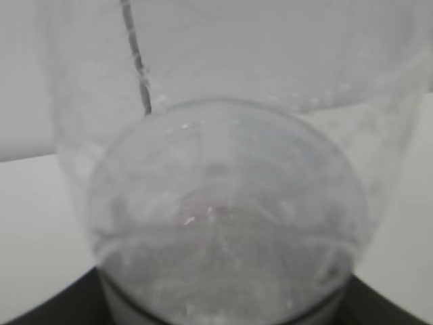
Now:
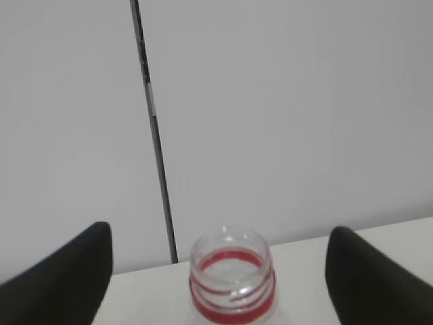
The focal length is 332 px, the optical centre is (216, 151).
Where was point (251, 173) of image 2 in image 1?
[241, 26]
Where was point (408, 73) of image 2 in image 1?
out of view
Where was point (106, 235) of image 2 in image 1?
on the gripper
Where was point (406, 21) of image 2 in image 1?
out of view
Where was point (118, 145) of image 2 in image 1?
out of view
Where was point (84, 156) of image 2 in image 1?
out of view
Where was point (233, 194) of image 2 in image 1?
[220, 56]
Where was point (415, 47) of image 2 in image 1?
out of view
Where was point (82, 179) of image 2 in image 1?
[24, 23]
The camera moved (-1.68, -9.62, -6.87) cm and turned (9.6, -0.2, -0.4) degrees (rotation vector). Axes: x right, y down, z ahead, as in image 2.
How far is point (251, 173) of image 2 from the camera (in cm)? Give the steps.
In image 1: (241, 26)
Lens distortion: small
Without the rotation = (241, 26) rotated by (-9.6, 0.2, 0.4) degrees = (242, 86)
Shift in y = 86 − 173 = -87 px
Pixels from centre = 86 − 151 = -65 px
Depth = (focal length × move down − pixels from centre × move ahead) / shift = (332 × (-9.62) − (-65) × (-6.87)) / (-87) = (-3193.84 − 446.55) / (-87) = -3640.39 / (-87) = 41.8 cm
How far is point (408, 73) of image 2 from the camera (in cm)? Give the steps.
In image 1: out of view, so can't triangulate
Depth by eye ≈ 41.2 cm
